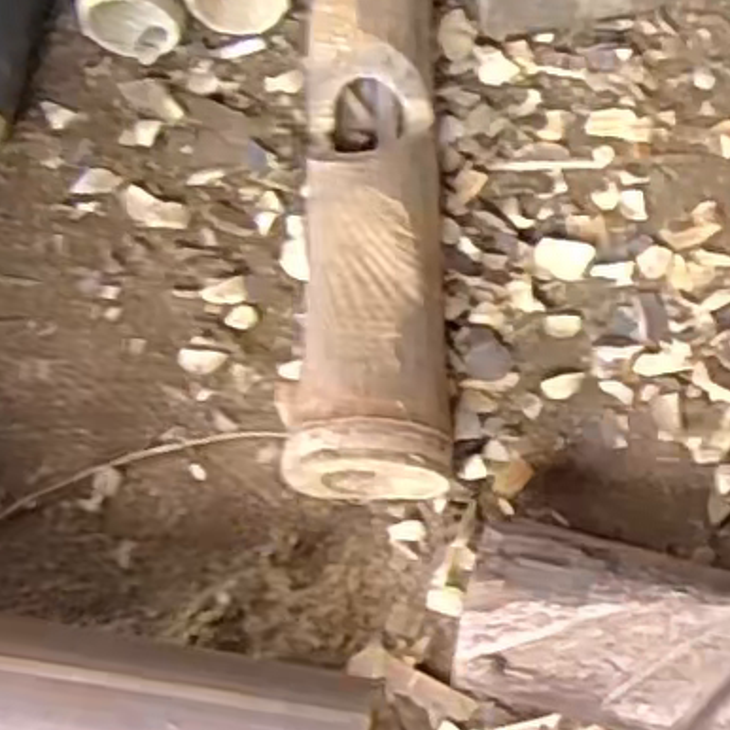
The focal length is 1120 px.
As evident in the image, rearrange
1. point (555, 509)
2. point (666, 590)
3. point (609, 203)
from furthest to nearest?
point (609, 203) → point (555, 509) → point (666, 590)

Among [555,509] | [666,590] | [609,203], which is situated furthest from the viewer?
[609,203]

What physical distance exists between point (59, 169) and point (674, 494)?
0.37 meters

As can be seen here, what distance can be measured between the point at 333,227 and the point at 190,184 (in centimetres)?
12.2

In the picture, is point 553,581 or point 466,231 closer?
point 553,581

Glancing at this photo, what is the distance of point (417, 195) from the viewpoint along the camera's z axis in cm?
55.3

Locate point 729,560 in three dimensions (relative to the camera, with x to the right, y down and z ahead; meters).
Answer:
(0.162, 0.087, 0.500)

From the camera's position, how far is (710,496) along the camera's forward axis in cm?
51.2

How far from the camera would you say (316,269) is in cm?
53.2

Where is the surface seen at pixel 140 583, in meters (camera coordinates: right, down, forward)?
(-0.103, 0.100, 0.540)

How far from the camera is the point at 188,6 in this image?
62.4cm

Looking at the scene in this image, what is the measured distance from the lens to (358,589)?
1.731 ft

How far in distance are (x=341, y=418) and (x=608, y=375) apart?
137 millimetres

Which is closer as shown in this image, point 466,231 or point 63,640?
point 63,640

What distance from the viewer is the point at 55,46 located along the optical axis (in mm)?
667

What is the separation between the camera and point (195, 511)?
21.74 inches

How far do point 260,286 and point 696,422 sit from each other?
23.4 cm

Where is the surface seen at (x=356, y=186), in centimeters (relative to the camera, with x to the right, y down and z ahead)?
(-0.4, -8.7, 54.3)

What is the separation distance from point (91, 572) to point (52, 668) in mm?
90

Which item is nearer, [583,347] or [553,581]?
[553,581]

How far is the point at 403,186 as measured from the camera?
549 millimetres

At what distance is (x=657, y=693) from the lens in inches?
17.47

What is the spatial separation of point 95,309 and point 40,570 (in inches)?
5.30
